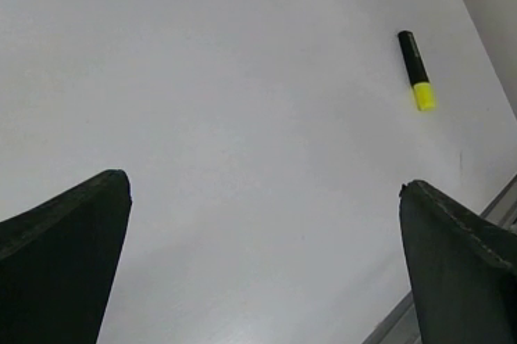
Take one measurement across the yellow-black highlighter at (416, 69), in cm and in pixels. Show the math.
Actual size ≈ 10.6 cm
Opposite edges: (404, 30), (429, 110)
Size in pixels = √((429 - 404)² + (110 - 30)²) = 84 px
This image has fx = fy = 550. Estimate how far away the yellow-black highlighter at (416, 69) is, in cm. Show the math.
Distance = focal length × actual size / size in pixels = 550 × 10.6 / 84 = 69.4 cm
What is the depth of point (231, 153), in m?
0.448
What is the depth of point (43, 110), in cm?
35.2
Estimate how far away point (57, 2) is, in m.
0.383
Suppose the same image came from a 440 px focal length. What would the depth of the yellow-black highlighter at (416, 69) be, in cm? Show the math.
Distance = focal length × actual size / size in pixels = 440 × 10.6 / 84 = 55.5 cm
